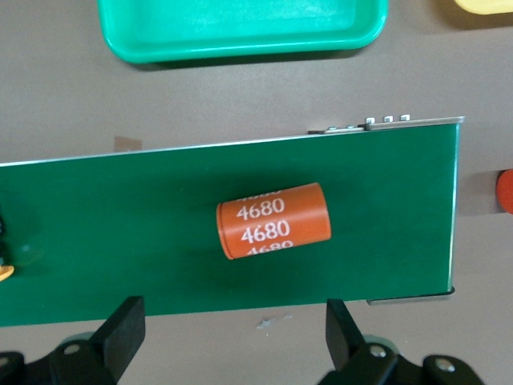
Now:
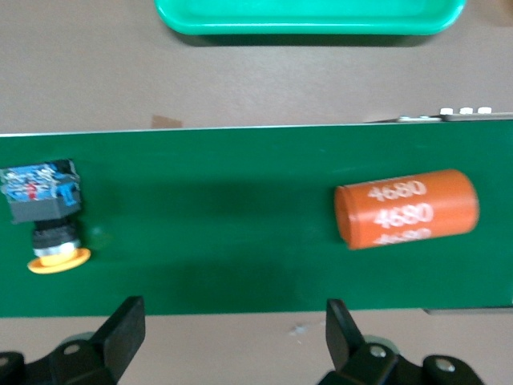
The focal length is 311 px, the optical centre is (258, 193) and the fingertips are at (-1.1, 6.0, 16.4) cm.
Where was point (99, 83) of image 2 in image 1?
[64, 110]
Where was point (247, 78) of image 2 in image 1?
[197, 97]
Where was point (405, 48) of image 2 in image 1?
[341, 60]
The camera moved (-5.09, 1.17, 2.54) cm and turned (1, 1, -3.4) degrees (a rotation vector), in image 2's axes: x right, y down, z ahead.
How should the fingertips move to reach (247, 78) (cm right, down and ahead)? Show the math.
Same point in image 1: (197, 97)
Lens distortion: small
With the camera's turn undone = (197, 97) rotated by (-1, -1, 3.4) degrees = (197, 99)
Shift in x = 197 - 247 = -50 px
Pixels from centre = 197 - 258 = -61 px
Depth = (focal length · move right - pixels from centre · move ahead) / shift = (311 · (-5.09) - (-61) · 2.54) / (-50) = (-1582.99 - (-154.94)) / (-50) = -1428.05 / (-50) = 28.6 cm
Right of the camera = (x - centre x) · depth / focal length = (247 - 258) · 28.6 / 311 = -1.0 cm
Down from the camera = (y - centre y) · depth / focal length = (78 - 193) · 28.6 / 311 = -10.6 cm
Offset = (right, down, depth) - fingertips = (-1.0, -10.6, 28.6) - (-1.1, 6.0, 16.4) = (0.1, -16.6, 12.2) cm
If I closed now, would that point be between the fingertips? no
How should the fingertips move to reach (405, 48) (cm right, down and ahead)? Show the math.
Same point in image 1: (341, 60)
Lens distortion: small
With the camera's turn undone = (341, 60) rotated by (-1, -1, 3.4) degrees = (342, 72)
Shift in x = 342 - 405 = -63 px
Pixels from centre = 342 - 258 = 84 px
Depth = (focal length · move right - pixels from centre · move ahead) / shift = (311 · (-5.09) - 84 · 2.54) / (-63) = (-1582.99 - 213.36) / (-63) = -1796.35 / (-63) = 28.5 cm
Right of the camera ≈ 13.6 cm
Down from the camera ≈ -13.4 cm
Offset = (right, down, depth) - fingertips = (13.6, -13.4, 28.5) - (-1.1, 6.0, 16.4) = (14.7, -19.4, 12.1) cm
If I closed now, would that point be between the fingertips? no
